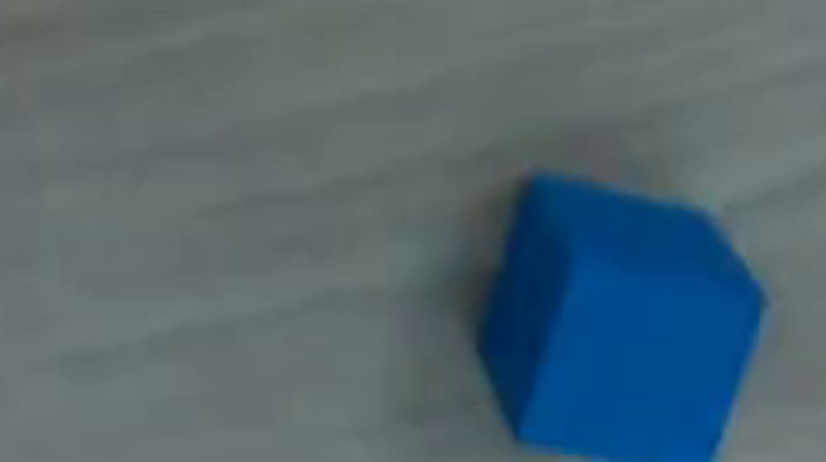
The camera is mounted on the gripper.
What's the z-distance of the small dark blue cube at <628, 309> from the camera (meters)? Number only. 0.257
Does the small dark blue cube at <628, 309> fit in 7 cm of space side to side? Yes.
